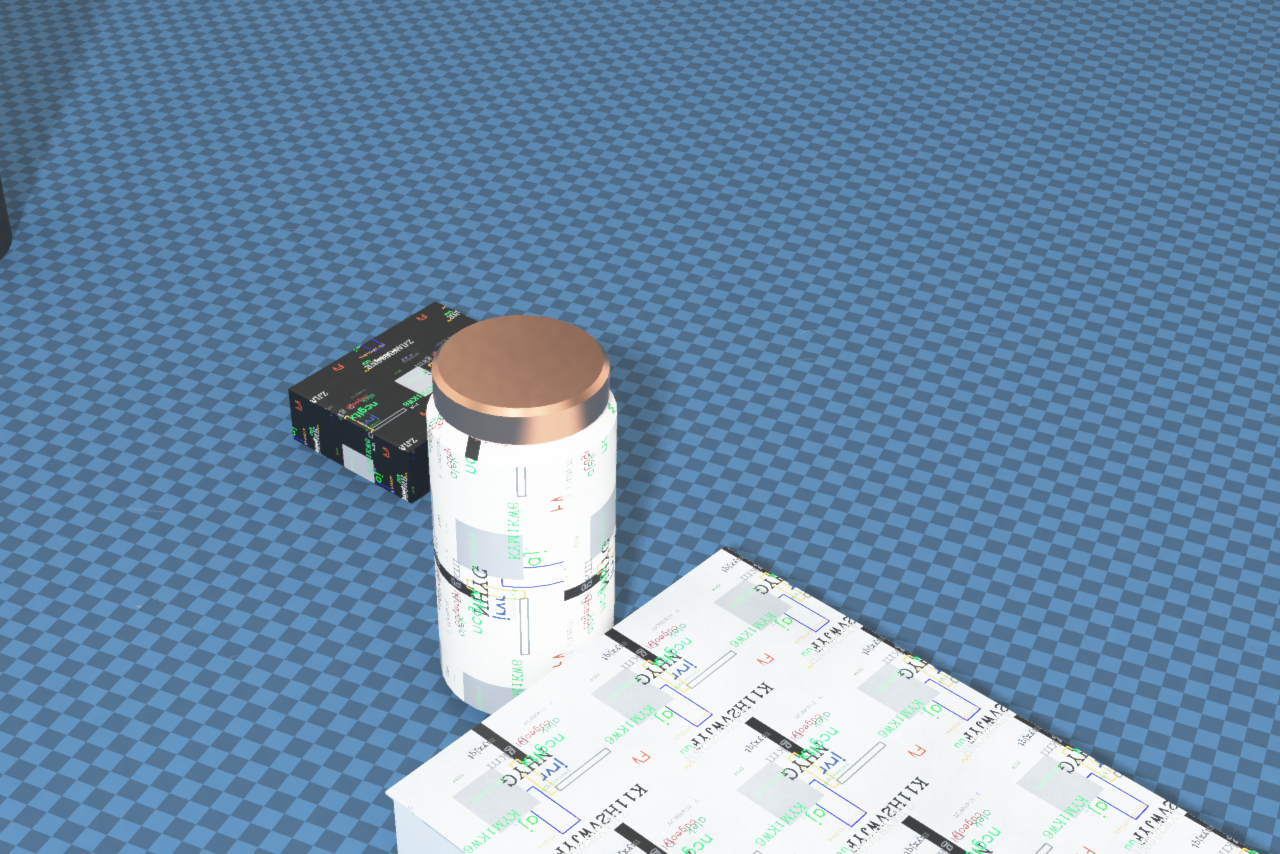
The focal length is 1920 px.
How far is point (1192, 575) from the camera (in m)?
0.764
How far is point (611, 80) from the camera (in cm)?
111.4
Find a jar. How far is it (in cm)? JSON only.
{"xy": [520, 502], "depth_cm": 62.6}
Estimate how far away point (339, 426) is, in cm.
79.8
